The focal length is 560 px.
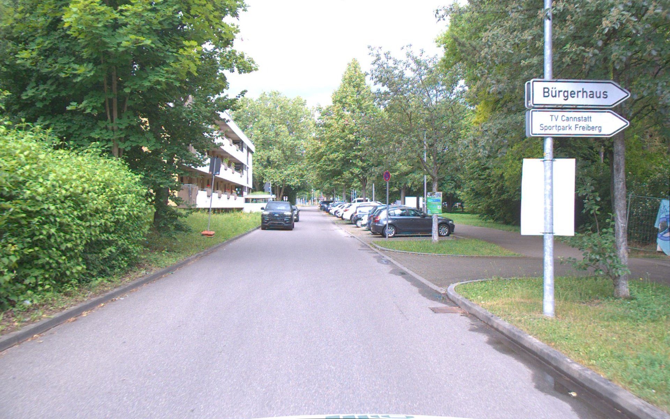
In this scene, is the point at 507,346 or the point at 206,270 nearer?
the point at 507,346

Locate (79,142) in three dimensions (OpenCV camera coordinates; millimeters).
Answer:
(-6439, -1484, 13909)

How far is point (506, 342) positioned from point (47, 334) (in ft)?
18.2

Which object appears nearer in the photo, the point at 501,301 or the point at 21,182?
the point at 21,182

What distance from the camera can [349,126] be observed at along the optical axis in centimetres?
4492

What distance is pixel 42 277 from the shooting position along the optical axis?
7.58 m

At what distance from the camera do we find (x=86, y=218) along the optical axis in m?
9.11

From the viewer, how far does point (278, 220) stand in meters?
34.8

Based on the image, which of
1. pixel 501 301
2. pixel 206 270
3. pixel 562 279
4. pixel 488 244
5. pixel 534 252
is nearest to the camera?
pixel 501 301

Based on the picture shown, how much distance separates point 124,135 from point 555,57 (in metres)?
10.1

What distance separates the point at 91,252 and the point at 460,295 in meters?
6.26

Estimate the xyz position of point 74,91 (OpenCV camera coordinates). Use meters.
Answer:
(-6.29, -2.59, 13.35)

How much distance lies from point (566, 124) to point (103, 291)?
23.8ft

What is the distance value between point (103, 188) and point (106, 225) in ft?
2.55

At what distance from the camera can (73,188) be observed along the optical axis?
8.53m

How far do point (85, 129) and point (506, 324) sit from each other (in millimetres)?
11283

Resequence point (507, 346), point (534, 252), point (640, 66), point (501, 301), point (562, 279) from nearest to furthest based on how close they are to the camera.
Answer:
point (507, 346)
point (640, 66)
point (501, 301)
point (562, 279)
point (534, 252)

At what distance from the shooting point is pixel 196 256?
15898mm

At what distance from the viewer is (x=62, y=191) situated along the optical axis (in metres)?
8.17

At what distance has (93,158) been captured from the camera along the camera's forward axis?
1202cm

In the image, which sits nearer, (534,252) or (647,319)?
(647,319)

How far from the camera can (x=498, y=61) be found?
375 inches

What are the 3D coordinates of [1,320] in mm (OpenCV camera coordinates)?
(-3943, 1266, 6551)
